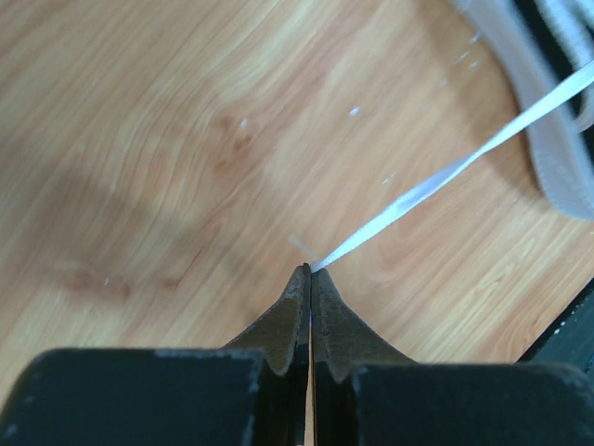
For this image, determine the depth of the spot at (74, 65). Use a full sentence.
The depth of the spot at (74, 65) is 14.7cm.
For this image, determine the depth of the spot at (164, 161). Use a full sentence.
The depth of the spot at (164, 161) is 16.8cm.
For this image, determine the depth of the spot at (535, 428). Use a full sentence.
The depth of the spot at (535, 428) is 3.0cm.
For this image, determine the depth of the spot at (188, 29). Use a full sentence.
The depth of the spot at (188, 29) is 15.2cm.
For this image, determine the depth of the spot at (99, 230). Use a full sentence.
The depth of the spot at (99, 230) is 17.1cm.
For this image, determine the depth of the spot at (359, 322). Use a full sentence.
The depth of the spot at (359, 322) is 9.2cm.
